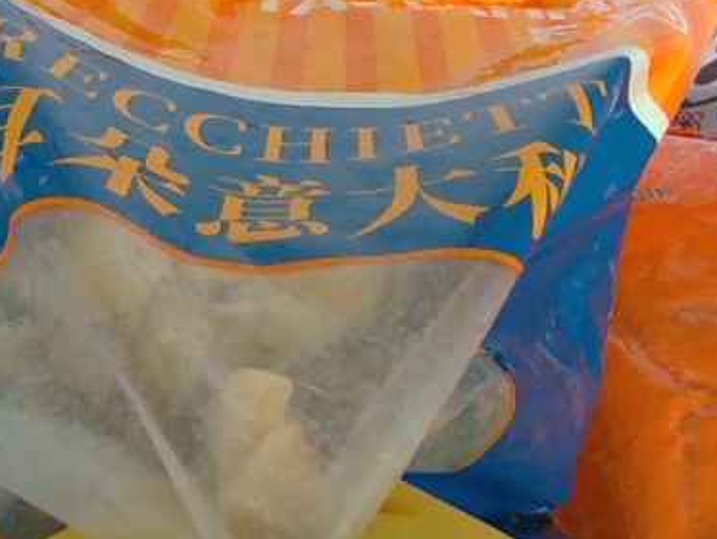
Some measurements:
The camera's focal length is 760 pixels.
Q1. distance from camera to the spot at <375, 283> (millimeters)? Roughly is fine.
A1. 94mm

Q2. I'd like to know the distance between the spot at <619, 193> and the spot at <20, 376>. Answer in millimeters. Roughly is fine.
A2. 95mm

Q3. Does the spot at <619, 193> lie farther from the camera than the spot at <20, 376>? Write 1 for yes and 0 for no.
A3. 1

